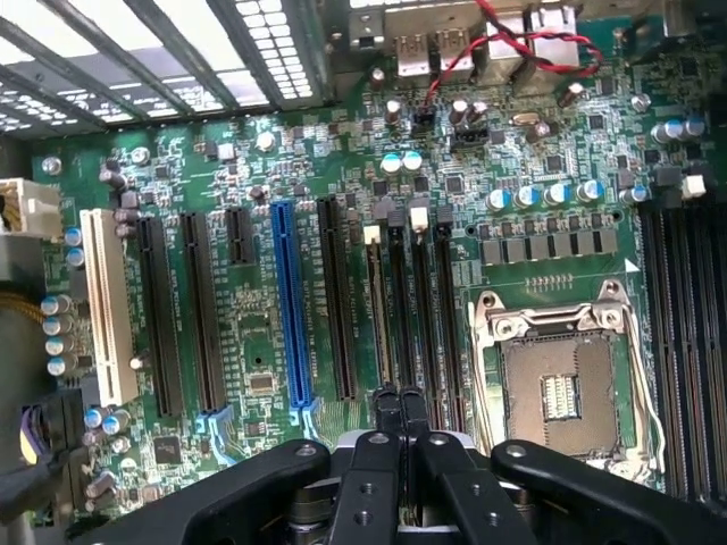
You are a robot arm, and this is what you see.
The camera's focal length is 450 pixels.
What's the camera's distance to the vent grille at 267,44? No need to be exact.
Its depth is about 14 centimeters.
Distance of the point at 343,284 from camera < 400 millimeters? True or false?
true
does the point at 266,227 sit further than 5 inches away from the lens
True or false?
true
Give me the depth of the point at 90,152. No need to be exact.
That's 20 centimeters.
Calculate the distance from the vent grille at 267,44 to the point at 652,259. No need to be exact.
About 18 centimeters.
